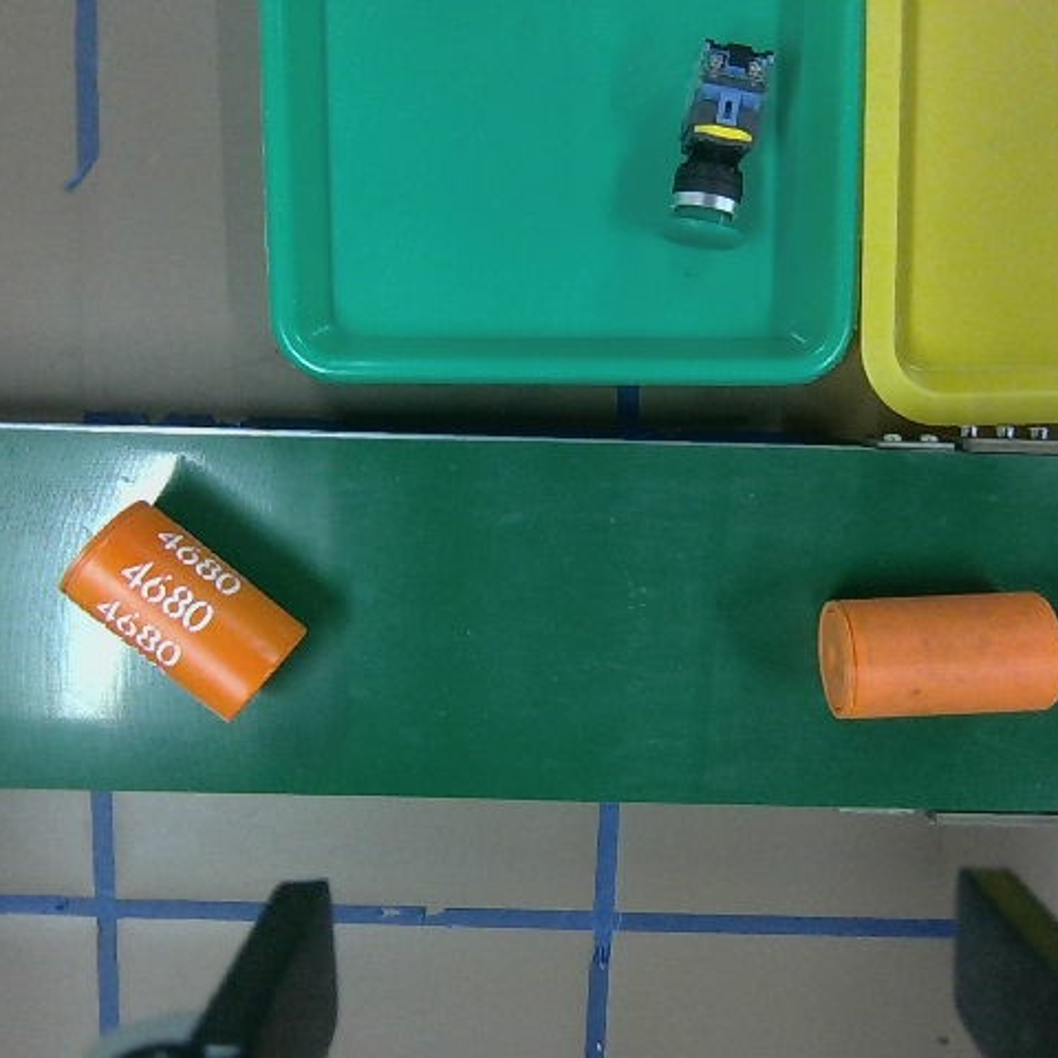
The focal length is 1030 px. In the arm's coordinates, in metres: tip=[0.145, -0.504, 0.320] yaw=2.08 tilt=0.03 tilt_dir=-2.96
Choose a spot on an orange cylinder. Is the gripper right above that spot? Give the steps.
Orange cylinder: at (144, 574)
Where the gripper would land: (587, 622)
Gap right in the image ≈ -0.168 m
Gap up in the image ≈ 0.026 m
Image right, in the arm's axes = (cos(yaw), sin(yaw)) = (cos(2.08), sin(2.08)) = (-0.487, 0.873)
Image up, in the arm's axes = (-sin(yaw), cos(yaw)) = (-0.873, -0.487)
Move = gap right · image right + gap up · image up = -0.168 · (-0.487, 0.873) + 0.026 · (-0.873, -0.487) = (0.059, -0.159) m
Goal = tip + move = (0.145, -0.504) + (0.059, -0.159) = (0.204, -0.663) m
Distance to move = √(0.059² + (-0.159)²) = 0.170 m
Lined up (within 0.02 m)? 0.170 ≥ 0.02, so no
